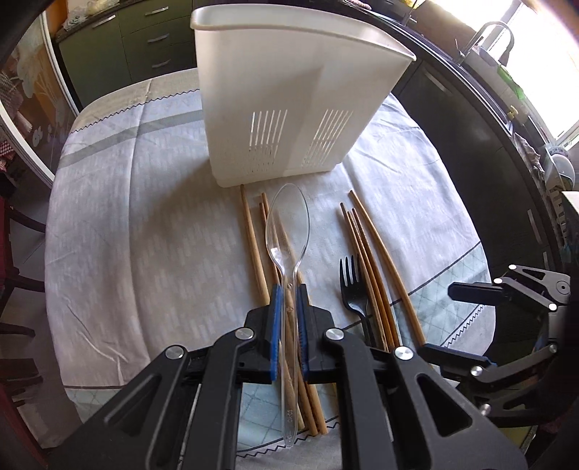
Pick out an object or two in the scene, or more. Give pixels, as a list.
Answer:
- clear spoon (288,231)

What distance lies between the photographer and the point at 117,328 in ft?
0.473

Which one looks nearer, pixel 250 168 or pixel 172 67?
pixel 250 168

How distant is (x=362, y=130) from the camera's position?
0.571ft

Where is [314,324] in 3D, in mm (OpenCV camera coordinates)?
(11, 36, 86)

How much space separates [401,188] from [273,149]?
0.181 m

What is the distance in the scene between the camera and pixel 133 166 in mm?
196

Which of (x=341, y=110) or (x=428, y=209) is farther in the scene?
(x=428, y=209)

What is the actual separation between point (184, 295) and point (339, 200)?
178mm

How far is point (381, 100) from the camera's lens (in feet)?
0.447

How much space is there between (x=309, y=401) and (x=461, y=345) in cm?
21.9

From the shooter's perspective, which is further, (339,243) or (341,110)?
(339,243)

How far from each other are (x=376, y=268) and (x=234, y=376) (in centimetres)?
18.4

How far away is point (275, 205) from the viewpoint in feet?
0.698

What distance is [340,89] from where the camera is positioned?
12.0cm

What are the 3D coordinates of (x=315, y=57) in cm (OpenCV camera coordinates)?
(1.5, -9.7, 9.1)

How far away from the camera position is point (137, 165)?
19.7cm

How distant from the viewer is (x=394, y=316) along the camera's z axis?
20.0cm
